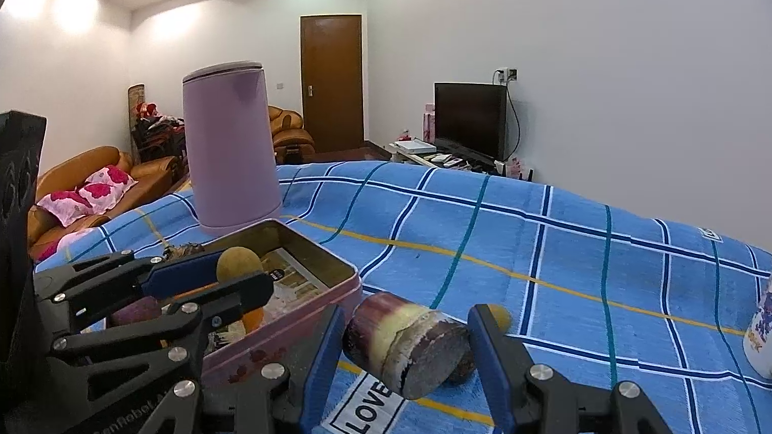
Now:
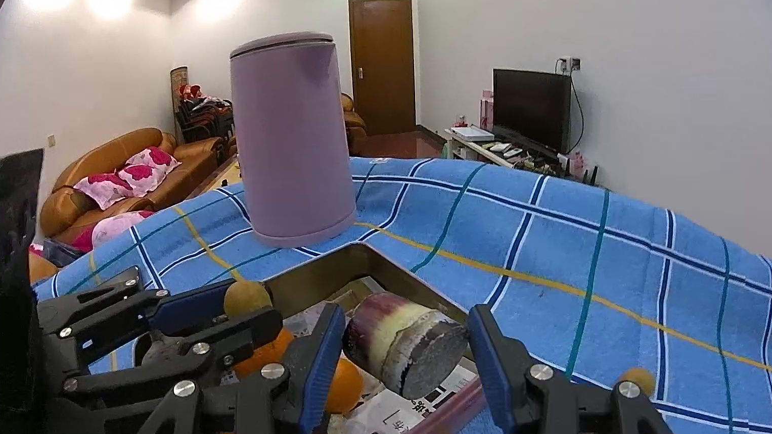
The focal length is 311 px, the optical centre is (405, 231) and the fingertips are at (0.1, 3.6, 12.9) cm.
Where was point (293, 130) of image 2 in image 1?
[229, 141]
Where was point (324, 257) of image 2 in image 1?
[245, 231]
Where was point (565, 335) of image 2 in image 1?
[433, 284]
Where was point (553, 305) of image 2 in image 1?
[427, 263]
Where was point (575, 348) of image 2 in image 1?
[441, 294]
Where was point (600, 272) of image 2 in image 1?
[474, 238]
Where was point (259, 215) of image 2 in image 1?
[205, 212]
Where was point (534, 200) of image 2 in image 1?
[421, 186]
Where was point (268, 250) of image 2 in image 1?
[212, 238]
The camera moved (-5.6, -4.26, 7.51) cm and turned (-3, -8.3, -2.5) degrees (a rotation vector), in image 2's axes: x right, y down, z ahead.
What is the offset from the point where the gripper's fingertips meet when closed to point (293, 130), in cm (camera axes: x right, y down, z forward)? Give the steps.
In image 1: (229, 141)
Lens distortion: too large to triangulate
Estimated depth ≈ 28.1 cm
Right of the camera ≈ -11.0 cm
Down from the camera ≈ -10.0 cm
Offset = (right, down, depth) - fingertips = (-11.0, -10.0, 28.1) - (0.1, 3.6, 12.9) = (-11.1, -13.6, 15.2) cm
Between the fingers? no
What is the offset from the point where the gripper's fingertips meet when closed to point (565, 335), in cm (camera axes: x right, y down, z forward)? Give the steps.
In image 1: (433, 284)
Lens distortion: too large to triangulate
Estimated depth ≈ 20.3 cm
Right of the camera ≈ 12.1 cm
Down from the camera ≈ 7.8 cm
Offset = (right, down, depth) - fingertips = (12.1, 7.8, 20.3) - (0.1, 3.6, 12.9) = (12.0, 4.2, 7.4) cm
Between the fingers? no
